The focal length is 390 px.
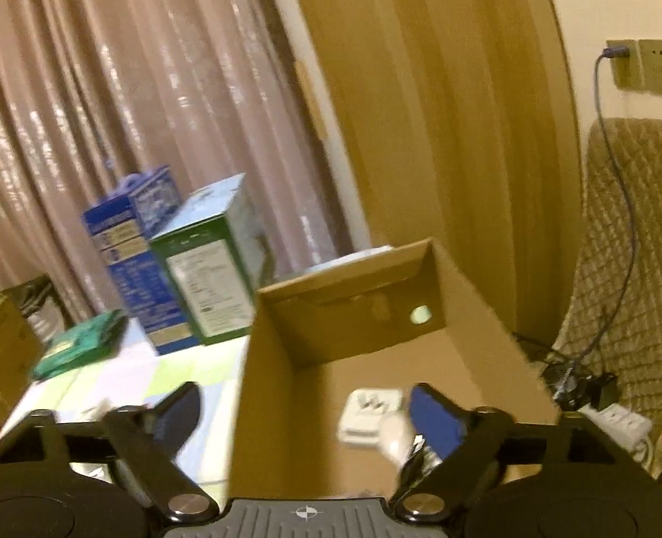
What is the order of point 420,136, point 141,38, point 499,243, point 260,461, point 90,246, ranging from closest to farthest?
1. point 260,461
2. point 420,136
3. point 499,243
4. point 141,38
5. point 90,246

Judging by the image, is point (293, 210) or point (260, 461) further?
point (293, 210)

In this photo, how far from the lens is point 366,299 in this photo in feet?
1.534

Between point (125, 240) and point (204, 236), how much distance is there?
0.419 feet

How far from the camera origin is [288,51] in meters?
1.300

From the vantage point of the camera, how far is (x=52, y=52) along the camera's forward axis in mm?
1166

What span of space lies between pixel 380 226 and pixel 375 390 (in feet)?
1.334

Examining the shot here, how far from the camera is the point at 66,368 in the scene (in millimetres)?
672

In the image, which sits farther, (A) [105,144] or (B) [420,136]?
(A) [105,144]

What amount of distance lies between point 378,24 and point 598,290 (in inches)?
25.01

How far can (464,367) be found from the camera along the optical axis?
1.420 ft

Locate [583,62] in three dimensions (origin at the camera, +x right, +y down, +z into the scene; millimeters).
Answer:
(495, -406, 589)

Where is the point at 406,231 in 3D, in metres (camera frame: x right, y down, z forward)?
(0.146, -0.073, 0.761)

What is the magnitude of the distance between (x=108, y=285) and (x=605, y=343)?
5.986ft

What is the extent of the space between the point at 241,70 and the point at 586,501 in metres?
1.518

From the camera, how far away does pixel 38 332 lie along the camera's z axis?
132.5 cm

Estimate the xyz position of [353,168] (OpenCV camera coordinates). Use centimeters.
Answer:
(4.1, -18.0, 70.4)

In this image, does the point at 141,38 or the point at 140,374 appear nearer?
the point at 140,374

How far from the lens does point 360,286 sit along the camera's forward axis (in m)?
0.461

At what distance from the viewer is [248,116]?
138.5 cm

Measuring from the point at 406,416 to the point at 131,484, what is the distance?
0.325 m

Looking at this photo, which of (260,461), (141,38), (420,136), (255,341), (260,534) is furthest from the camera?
(141,38)

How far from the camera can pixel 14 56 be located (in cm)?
112.8
